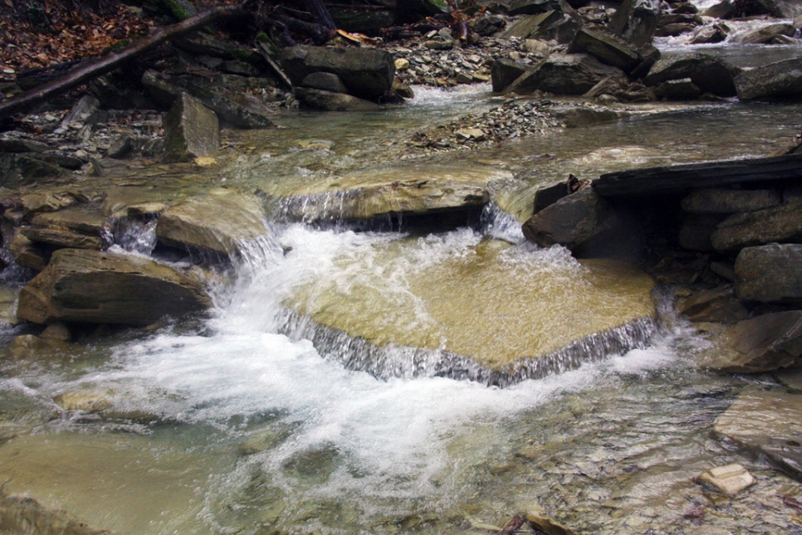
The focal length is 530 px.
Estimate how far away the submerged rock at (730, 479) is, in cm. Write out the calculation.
Opposite edges: (699, 479), (754, 479)
Actual span ≈ 27.1 cm
Span in the image = 754 - 699 = 55 px
Depth = focal length × actual span / span in the image = 530 × 27.1 / 55 = 261.1 cm
